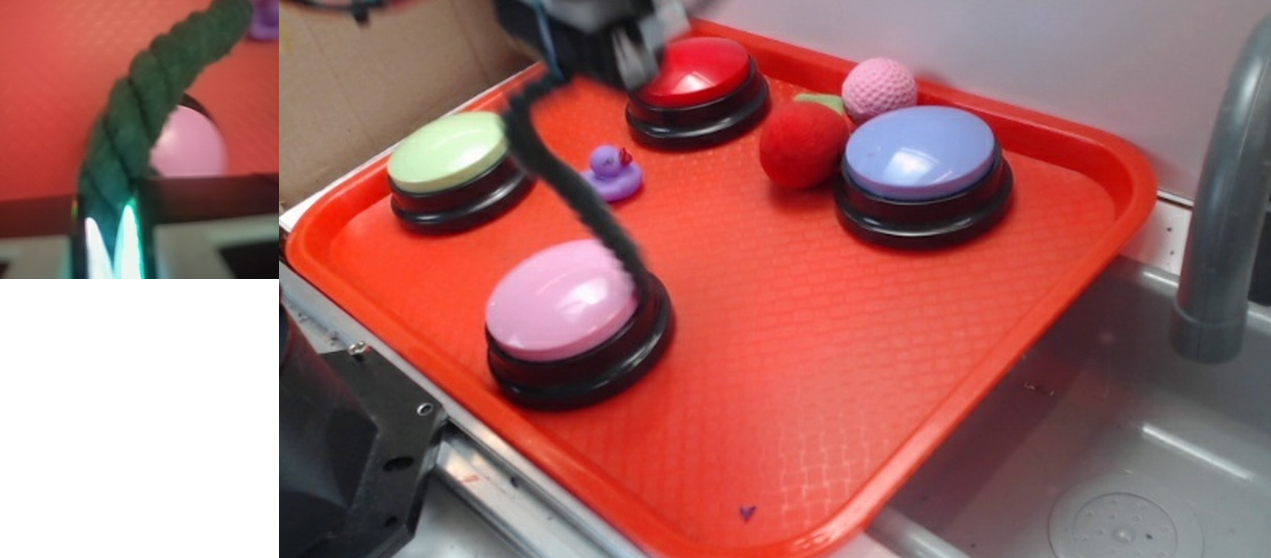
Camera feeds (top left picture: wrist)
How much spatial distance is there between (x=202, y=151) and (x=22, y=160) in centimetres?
11.3

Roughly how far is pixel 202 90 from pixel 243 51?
39 mm

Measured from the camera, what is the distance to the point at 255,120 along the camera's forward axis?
233mm

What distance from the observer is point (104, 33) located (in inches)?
7.81

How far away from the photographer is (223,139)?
230 millimetres

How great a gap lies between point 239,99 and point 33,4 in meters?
0.149

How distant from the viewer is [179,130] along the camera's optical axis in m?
0.192

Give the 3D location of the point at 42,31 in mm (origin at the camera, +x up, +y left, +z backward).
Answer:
(66, 59, -191)

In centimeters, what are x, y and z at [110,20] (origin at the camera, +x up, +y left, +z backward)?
(7.4, 1.8, -19.7)

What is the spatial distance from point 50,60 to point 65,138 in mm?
50

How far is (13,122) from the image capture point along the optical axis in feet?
0.651

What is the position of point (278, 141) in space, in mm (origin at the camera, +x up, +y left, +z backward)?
(-2, -100, -239)

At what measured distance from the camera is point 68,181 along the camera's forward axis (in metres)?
0.214

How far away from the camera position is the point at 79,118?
0.677 ft

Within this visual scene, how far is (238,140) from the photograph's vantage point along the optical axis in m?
0.232

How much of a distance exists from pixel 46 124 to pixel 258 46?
0.502ft

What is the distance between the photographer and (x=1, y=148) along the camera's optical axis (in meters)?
0.201
